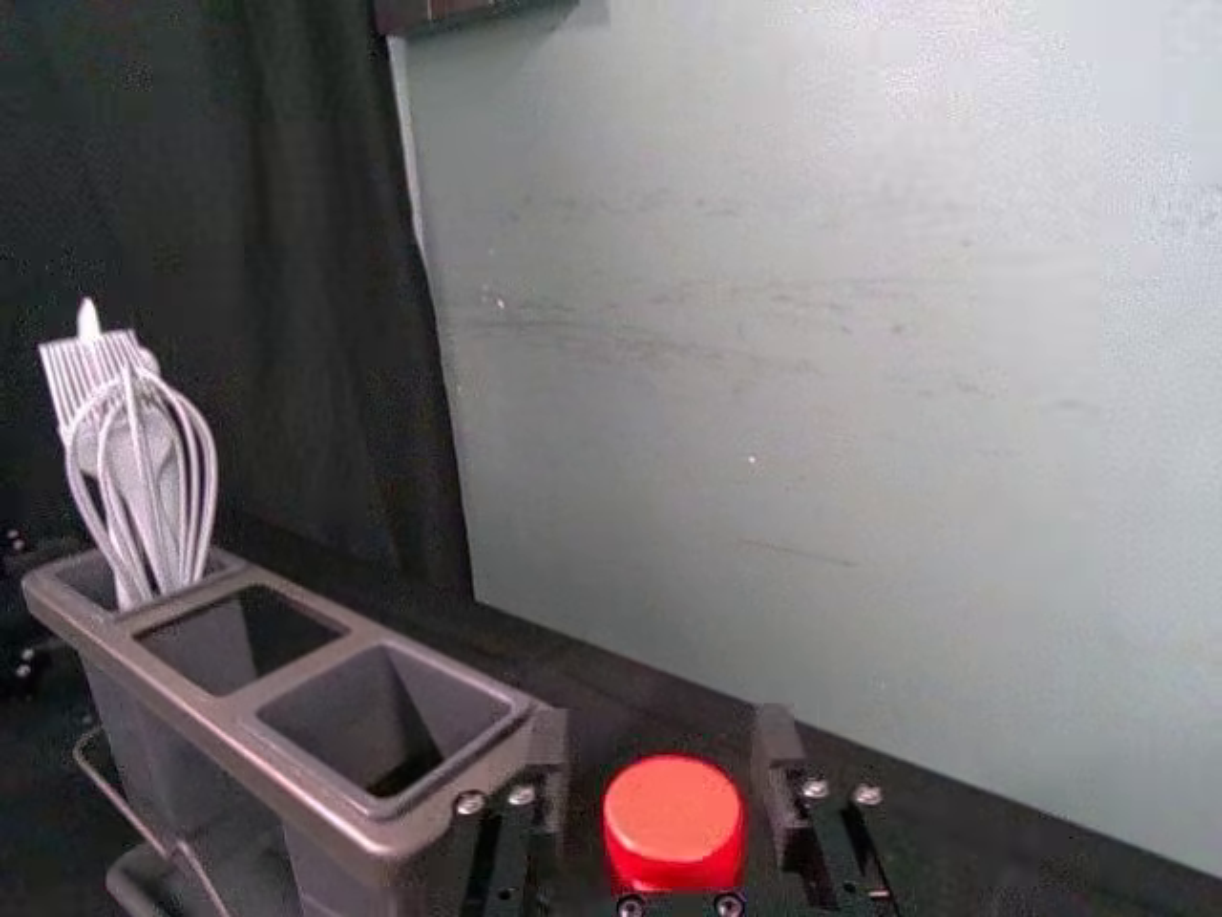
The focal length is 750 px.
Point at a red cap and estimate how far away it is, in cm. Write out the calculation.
Pixel: (673, 822)
Edge pixels: (602, 829), (745, 819)
Size in the image = √((745 − 602)² + (829 − 819)²) = 143 px
Real size ≈ 3.0 cm
Depth = focal length × real size / size in the image = 750 × 3.0 / 143 = 15.7 cm
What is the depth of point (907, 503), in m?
0.664
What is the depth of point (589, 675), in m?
0.482
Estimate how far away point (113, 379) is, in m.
0.253
